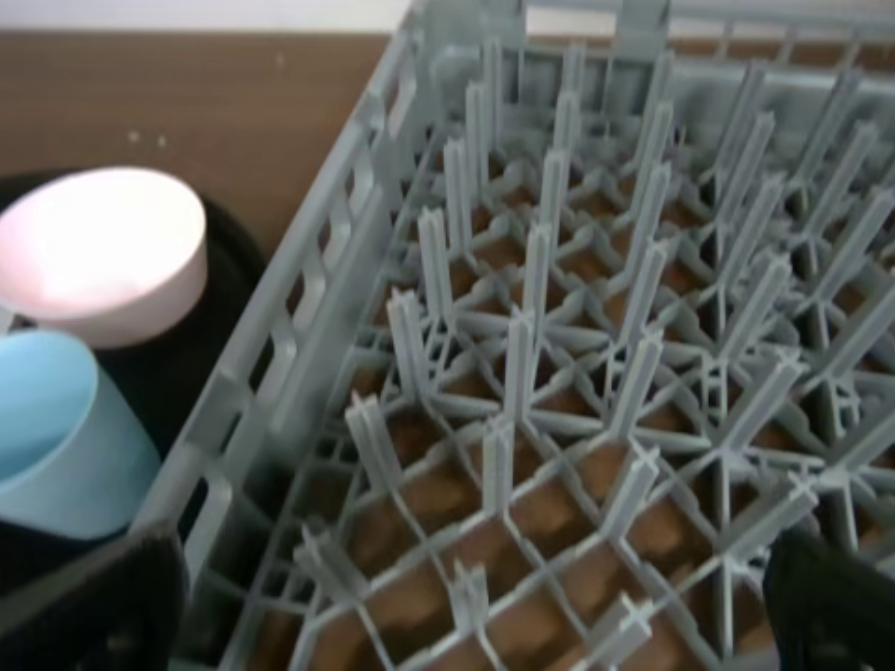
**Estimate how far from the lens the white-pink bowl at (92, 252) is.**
394mm

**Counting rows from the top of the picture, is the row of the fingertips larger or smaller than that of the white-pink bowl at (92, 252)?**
larger

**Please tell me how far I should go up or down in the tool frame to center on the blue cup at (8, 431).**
87mm down

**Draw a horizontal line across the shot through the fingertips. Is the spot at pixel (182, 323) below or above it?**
above

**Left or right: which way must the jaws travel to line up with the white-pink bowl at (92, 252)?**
left

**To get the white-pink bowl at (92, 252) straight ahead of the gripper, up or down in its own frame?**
down

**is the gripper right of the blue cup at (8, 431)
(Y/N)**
Y

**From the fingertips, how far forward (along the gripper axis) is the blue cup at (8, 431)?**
162mm

